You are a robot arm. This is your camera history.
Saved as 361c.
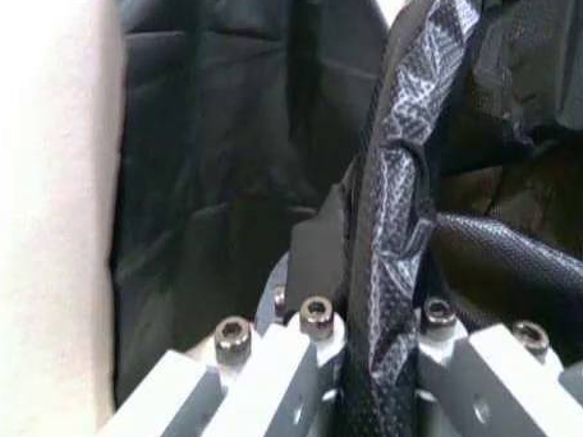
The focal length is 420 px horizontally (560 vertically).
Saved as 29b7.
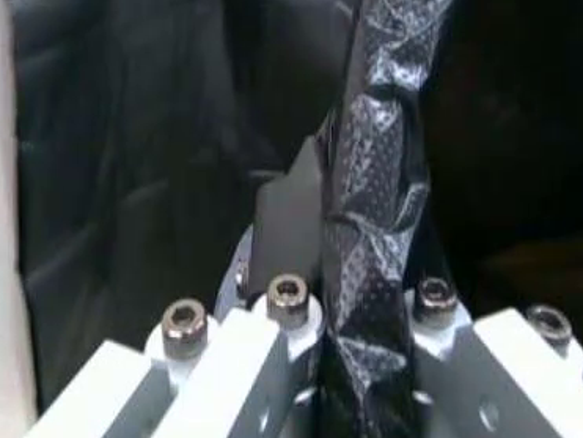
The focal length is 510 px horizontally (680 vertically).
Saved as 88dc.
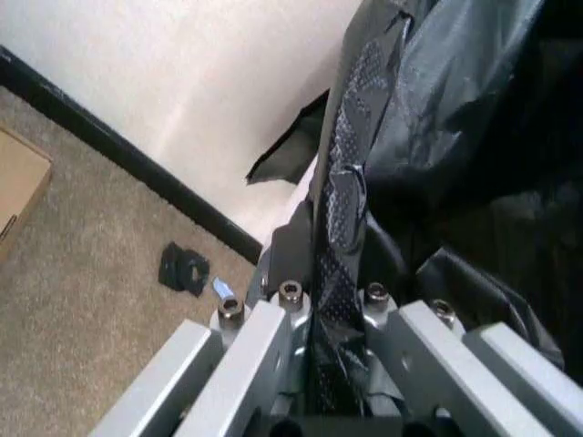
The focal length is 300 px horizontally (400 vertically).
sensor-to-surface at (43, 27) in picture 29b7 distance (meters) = 0.275
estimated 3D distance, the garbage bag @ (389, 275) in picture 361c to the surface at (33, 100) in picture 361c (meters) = 0.291
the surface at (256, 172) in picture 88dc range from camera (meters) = 0.378
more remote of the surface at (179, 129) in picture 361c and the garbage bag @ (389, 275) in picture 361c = surface at (179, 129) in picture 361c
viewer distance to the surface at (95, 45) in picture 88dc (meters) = 0.356
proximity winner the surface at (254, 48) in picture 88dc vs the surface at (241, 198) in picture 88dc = surface at (254, 48) in picture 88dc
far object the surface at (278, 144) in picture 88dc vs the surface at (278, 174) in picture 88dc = surface at (278, 174) in picture 88dc
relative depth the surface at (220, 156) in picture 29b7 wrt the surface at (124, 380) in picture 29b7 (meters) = 0.340
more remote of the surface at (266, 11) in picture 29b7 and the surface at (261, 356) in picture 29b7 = surface at (266, 11) in picture 29b7
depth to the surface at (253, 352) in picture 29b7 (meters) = 0.081
